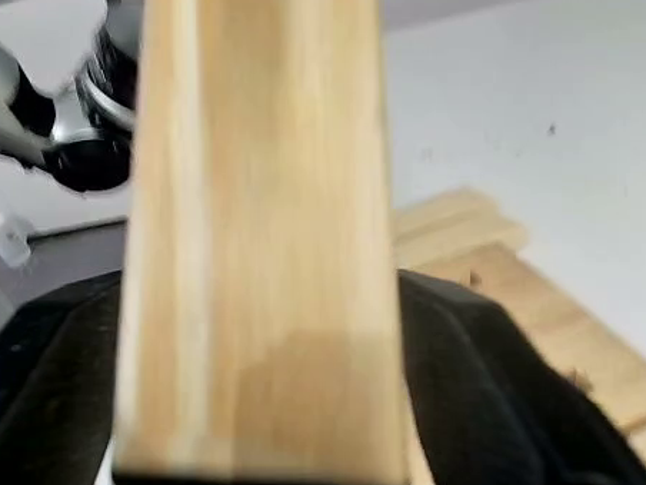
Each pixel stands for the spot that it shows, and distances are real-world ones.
Query: What is the direct line distance between pixel [165, 179] and pixel [385, 332]? Tell me briefly.
Result: 4.5 cm
Query: What is the direct line distance between pixel [67, 314] and pixel [180, 152]? Tell me briefly.
Result: 3.3 cm
Query: What is the direct line distance between pixel [95, 143] and pixel [350, 468]? Tell me briefly.
Result: 36.6 cm
Query: distance camera pixel [95, 143]
Tell me briefly.
Result: 34.9 cm, roughly.
Query: What's the distance from my viewpoint to pixel [305, 203]? Tell me briefly.
Result: About 7.6 cm.
